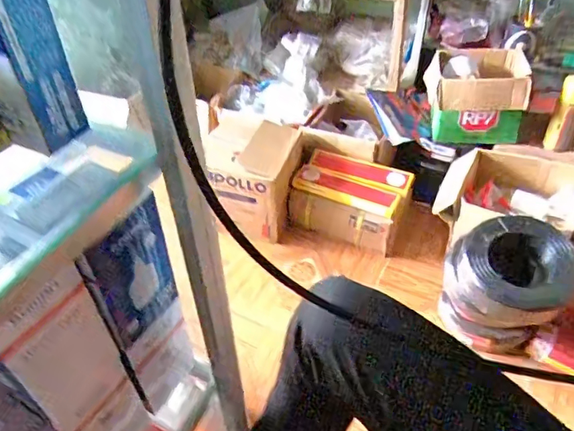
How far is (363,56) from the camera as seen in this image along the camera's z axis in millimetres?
1669

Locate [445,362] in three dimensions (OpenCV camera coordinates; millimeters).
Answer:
(172, 160, 515)

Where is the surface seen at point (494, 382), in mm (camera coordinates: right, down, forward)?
(217, 175, 496)

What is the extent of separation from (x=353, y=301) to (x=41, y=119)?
366 millimetres

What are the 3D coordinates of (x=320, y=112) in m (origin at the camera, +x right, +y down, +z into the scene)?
(0.109, -0.337, 1.551)

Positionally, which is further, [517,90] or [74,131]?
[517,90]

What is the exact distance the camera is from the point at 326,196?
53.22 inches

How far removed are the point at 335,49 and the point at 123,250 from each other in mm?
1430

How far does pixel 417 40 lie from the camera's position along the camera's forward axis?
1534mm

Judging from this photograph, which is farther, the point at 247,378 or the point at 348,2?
the point at 348,2

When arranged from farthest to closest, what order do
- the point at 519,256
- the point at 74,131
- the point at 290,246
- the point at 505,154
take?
the point at 290,246, the point at 505,154, the point at 519,256, the point at 74,131

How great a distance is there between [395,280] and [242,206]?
1.587 ft

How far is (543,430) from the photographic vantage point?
47.0cm

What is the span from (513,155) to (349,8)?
69.4 centimetres

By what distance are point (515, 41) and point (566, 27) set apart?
8.02 inches

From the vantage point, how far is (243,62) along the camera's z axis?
1.771m

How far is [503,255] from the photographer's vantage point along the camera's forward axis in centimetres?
100.8

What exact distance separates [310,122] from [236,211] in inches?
15.67

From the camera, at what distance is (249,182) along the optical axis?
4.303 ft

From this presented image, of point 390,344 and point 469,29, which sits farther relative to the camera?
point 469,29

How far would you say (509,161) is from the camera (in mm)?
1246

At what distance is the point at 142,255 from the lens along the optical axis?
44.1cm

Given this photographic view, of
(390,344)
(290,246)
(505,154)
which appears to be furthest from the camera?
(290,246)
